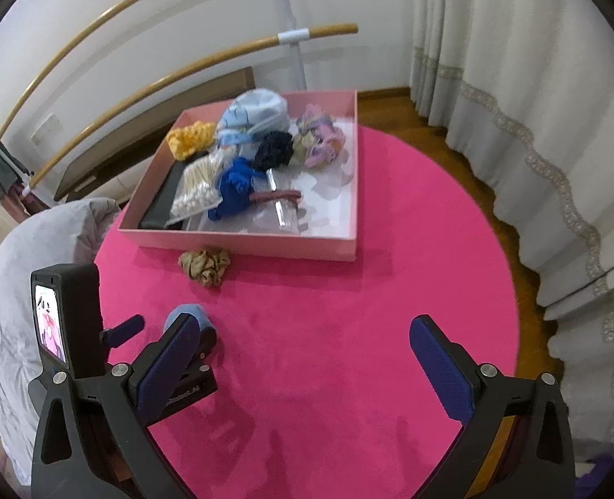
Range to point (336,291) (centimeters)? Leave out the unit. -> 22.9
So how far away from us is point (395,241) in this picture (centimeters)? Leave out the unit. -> 24.2
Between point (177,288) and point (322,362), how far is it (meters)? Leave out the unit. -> 0.175
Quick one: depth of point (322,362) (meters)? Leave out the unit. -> 0.202
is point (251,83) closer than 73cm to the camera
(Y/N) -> N
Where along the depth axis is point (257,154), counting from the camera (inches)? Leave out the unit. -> 11.4
